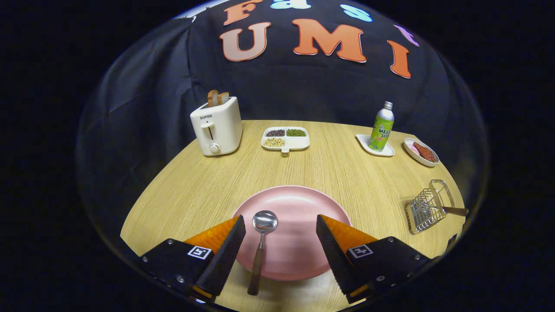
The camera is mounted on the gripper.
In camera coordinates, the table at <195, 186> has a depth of 0.32 metres.
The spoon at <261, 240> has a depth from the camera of 0.19 metres.
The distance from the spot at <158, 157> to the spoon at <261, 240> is 0.91 metres.
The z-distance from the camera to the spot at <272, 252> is 0.19 metres.
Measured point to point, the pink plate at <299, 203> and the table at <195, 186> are 0.27 metres apart.
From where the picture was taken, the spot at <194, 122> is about 0.34 metres away.
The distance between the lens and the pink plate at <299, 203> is 0.27 metres.
